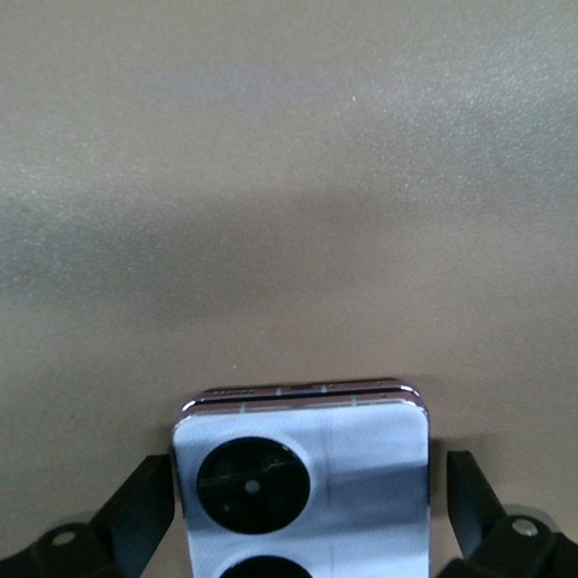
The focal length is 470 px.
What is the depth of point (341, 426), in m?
0.129
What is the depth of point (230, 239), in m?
0.129
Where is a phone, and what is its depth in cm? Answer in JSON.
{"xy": [305, 478], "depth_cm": 13.0}
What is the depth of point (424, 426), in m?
0.129
